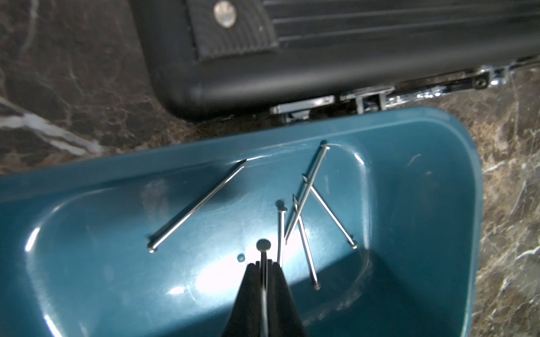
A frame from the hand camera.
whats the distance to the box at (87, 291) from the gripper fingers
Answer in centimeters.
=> 10.4 centimeters, roughly.
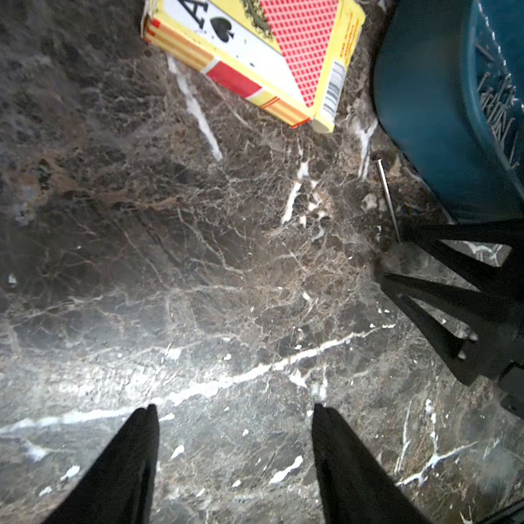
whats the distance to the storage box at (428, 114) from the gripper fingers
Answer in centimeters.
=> 19.3 centimeters, roughly.
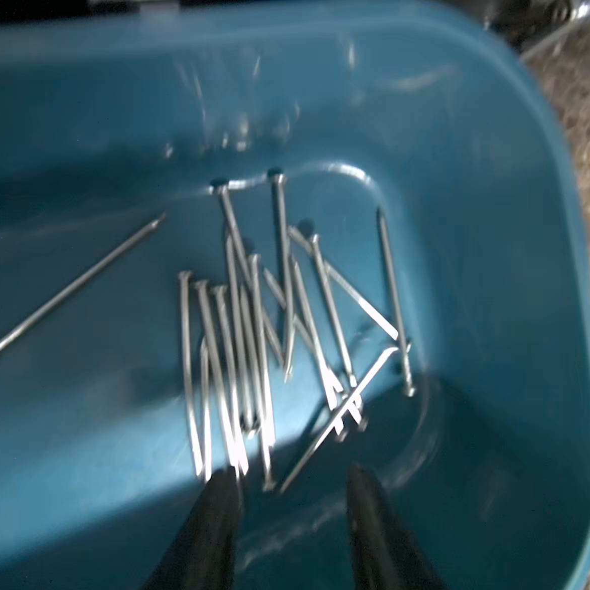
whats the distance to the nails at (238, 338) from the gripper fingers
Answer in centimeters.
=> 5.3 centimeters, roughly.
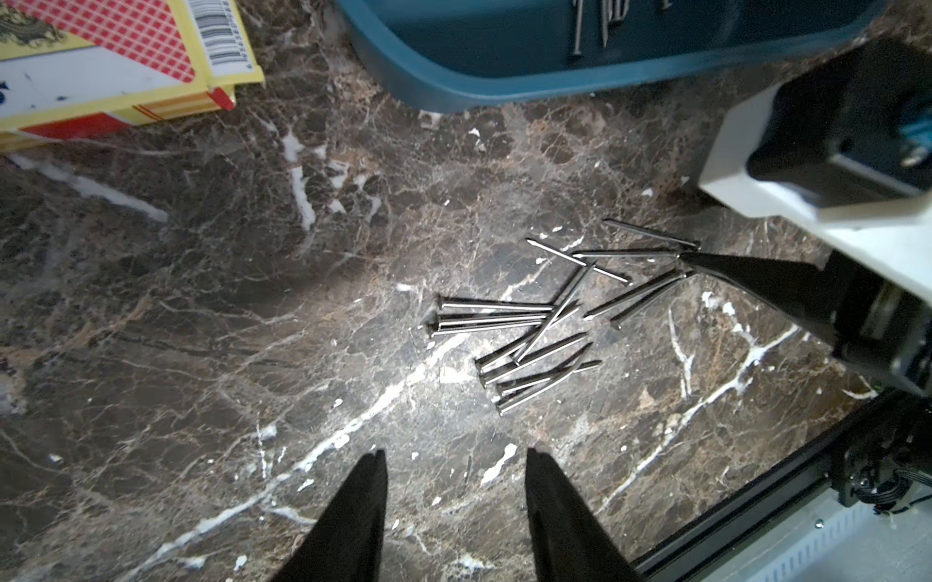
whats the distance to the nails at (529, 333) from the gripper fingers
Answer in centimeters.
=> 10.9 centimeters, roughly.
